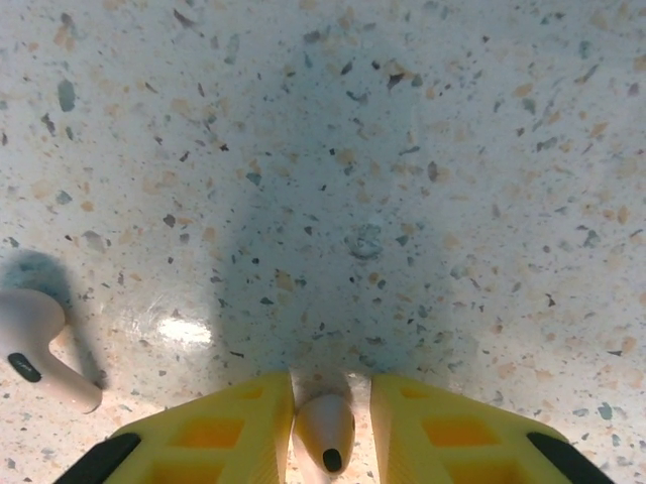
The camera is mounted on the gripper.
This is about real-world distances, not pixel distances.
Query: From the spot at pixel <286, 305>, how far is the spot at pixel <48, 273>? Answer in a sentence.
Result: Between the spot at pixel <286, 305> and the spot at pixel <48, 273>, the distance is 2.0 inches.
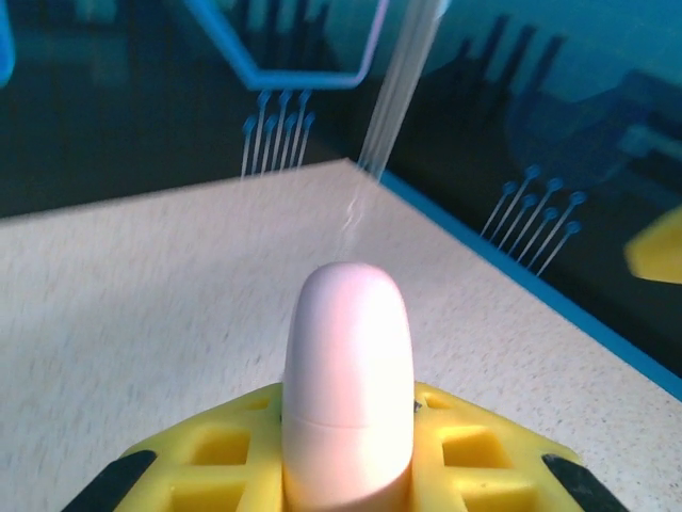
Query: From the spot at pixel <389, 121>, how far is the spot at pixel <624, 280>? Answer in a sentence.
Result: Between the spot at pixel <389, 121> and the spot at pixel <624, 280>, the distance is 17.6 inches.
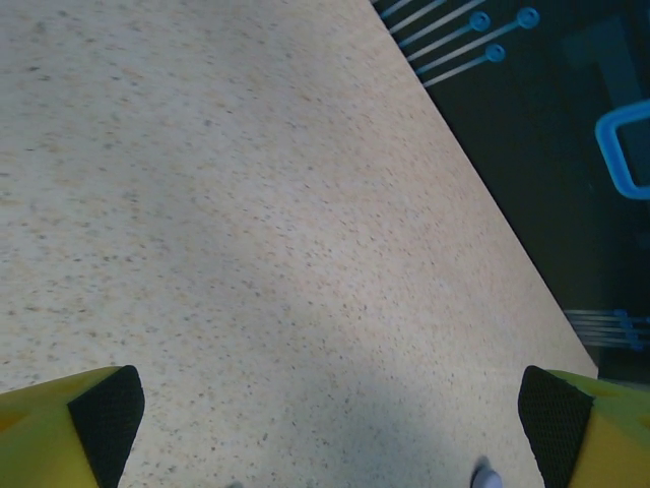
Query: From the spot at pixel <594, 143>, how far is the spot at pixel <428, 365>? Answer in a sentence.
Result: Between the spot at pixel <594, 143> and the spot at pixel <428, 365>, the distance is 12.1 inches.
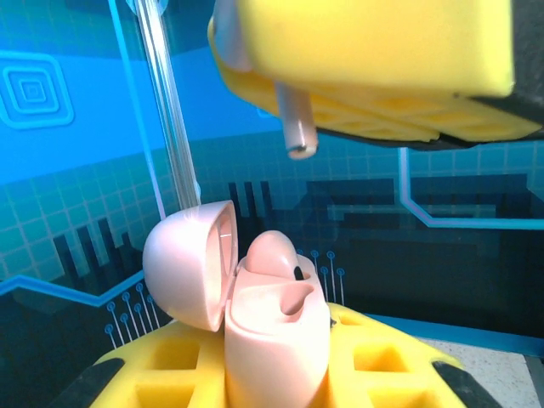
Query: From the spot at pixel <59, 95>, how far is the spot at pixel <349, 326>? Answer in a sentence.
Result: Between the spot at pixel <59, 95> and the spot at pixel <349, 326>, the distance is 25.9 inches.
